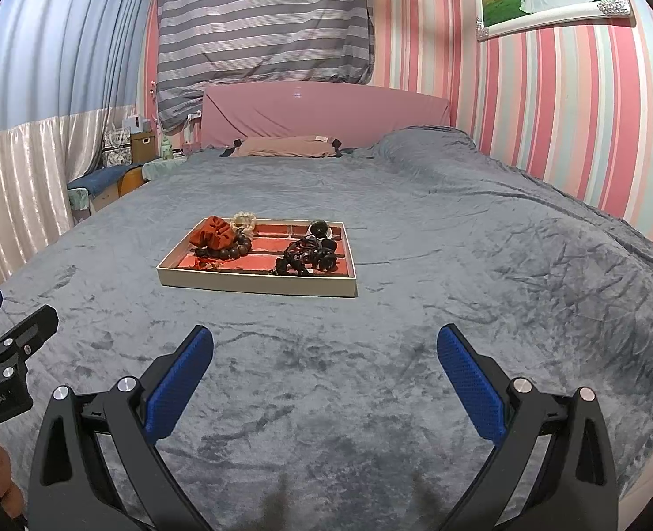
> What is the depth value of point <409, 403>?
26.6 cm
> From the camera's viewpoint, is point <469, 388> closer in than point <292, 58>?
yes
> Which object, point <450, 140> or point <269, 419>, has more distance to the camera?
point <450, 140>
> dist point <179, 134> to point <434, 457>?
254.2 cm
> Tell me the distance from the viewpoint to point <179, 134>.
190.6 cm
